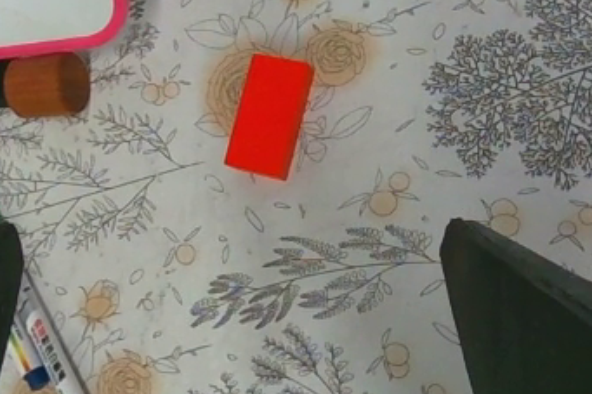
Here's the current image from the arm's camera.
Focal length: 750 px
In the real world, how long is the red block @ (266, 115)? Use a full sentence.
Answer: The object referred to as the red block @ (266, 115) is roughly 5.1 centimeters long.
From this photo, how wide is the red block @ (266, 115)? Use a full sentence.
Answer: The breadth of the red block @ (266, 115) is about 3.0 centimeters.
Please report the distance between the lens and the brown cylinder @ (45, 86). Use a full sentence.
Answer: The depth of the brown cylinder @ (45, 86) is 34.0 centimeters.
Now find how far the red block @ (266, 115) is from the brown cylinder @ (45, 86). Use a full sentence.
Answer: A string stretched from the brown cylinder @ (45, 86) to the red block @ (266, 115) would measure 10.2 centimeters.
